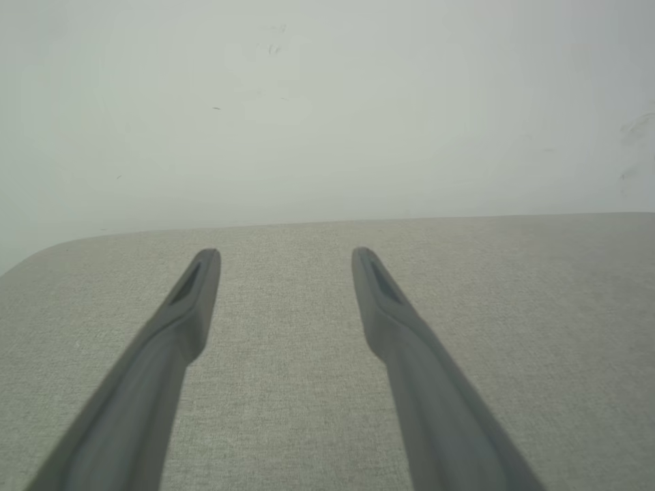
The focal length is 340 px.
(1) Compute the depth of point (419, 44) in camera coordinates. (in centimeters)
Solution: Looks like 56.8 centimeters.
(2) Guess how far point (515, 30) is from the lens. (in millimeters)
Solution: 578 millimeters, roughly.
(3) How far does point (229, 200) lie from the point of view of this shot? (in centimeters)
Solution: It's 65.6 centimeters away.
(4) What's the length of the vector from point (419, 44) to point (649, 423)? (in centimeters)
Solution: Estimated: 57.7 centimeters.
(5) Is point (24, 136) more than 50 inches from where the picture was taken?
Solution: No.
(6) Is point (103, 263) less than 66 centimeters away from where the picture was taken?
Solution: Yes.
